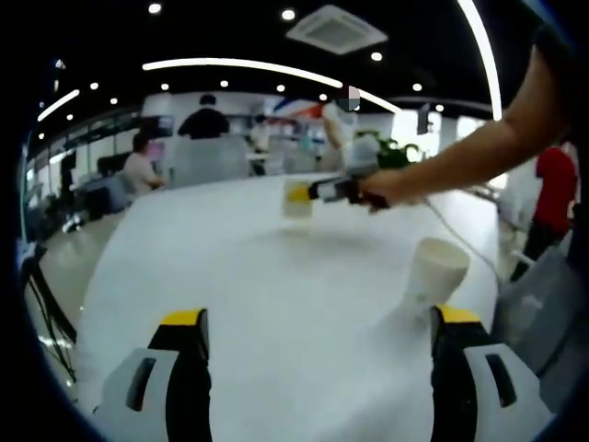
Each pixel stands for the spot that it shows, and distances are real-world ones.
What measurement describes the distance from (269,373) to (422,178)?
38.1cm

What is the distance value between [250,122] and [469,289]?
5572 millimetres

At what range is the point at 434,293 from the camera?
17.8 cm

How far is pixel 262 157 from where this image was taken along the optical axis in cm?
276.0

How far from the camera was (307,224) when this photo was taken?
513mm

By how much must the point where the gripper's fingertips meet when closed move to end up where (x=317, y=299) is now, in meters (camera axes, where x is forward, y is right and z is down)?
(0.143, 0.007, 0.054)

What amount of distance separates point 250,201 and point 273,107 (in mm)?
5378

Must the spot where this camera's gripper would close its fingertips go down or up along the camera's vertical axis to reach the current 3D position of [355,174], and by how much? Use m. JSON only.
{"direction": "up", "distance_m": 0.148}

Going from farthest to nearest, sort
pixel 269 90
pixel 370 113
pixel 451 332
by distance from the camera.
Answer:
pixel 370 113 → pixel 269 90 → pixel 451 332

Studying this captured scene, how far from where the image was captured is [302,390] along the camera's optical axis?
14.0cm

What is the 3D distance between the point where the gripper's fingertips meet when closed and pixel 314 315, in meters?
0.131

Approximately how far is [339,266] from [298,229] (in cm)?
17.0

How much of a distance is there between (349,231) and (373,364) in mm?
351

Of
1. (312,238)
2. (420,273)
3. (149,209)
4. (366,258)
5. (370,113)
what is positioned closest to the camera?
(420,273)

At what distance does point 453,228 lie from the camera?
0.561 metres

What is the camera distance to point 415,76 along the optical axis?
9.493 feet

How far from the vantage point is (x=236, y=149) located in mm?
1029

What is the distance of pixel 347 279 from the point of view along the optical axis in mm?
313

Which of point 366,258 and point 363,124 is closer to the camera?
point 366,258

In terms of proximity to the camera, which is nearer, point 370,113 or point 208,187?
point 208,187

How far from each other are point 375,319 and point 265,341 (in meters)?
0.145

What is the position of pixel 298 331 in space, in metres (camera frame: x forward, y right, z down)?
(0.212, -0.019, 0.126)

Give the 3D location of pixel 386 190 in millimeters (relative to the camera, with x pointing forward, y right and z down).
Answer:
(349, 135, -69)

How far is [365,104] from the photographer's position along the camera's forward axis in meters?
5.831

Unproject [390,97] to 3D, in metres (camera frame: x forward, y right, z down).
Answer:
(4.187, 2.064, -3.511)

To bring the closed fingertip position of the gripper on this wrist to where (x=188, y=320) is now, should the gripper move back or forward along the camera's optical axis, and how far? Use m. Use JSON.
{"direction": "back", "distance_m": 0.044}

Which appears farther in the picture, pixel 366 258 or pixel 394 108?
pixel 394 108
